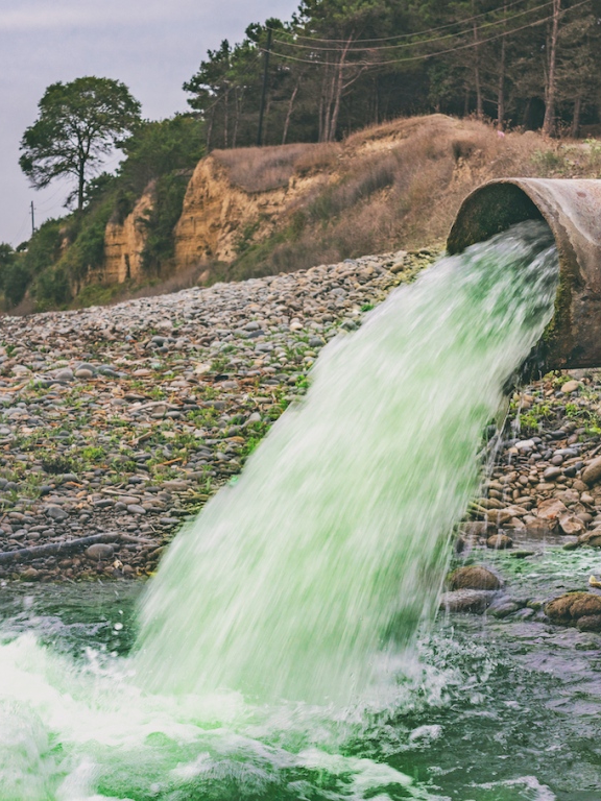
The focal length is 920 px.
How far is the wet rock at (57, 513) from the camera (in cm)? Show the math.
Opposite edges: (46, 507), (66, 518)
True size ≈ 17.6 cm
Apparent size = √((66 − 46)² + (518 − 507)²) = 23 px
Depth = focal length × true size ÷ apparent size = 920 × 17.6 ÷ 23 = 704.0 cm
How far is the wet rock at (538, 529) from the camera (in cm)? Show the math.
Opposite edges: (525, 528), (553, 528)
True size ≈ 23.0 cm
Apparent size = 553 − 525 = 28 px
Depth = focal length × true size ÷ apparent size = 920 × 23.0 ÷ 28 = 755.7 cm
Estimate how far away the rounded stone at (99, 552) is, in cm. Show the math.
Opposite edges: (84, 552), (113, 552)
True size ≈ 20.8 cm
Apparent size = 113 − 84 = 29 px
Depth = focal length × true size ÷ apparent size = 920 × 20.8 ÷ 29 = 659.9 cm
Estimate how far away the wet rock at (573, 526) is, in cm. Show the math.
Opposite edges: (559, 525), (584, 525)
True size ≈ 20.3 cm
Apparent size = 584 − 559 = 25 px
Depth = focal length × true size ÷ apparent size = 920 × 20.3 ÷ 25 = 747.0 cm
